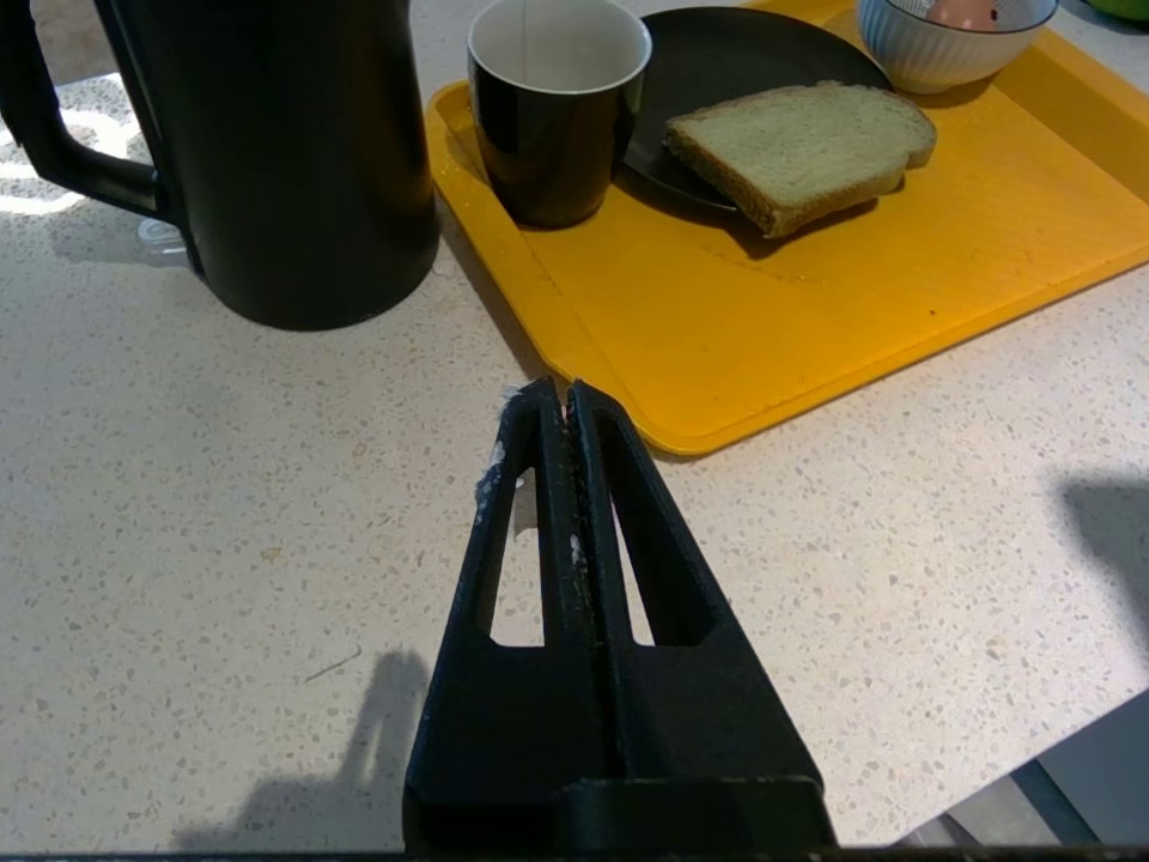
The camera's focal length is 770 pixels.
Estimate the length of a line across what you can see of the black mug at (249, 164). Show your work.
Physical size ≈ 18.7 cm
Edges: (34, 164), (427, 164)
Size in the image = 427 - 34 = 393 px
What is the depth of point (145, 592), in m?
0.336
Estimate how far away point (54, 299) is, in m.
0.426
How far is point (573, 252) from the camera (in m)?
0.444
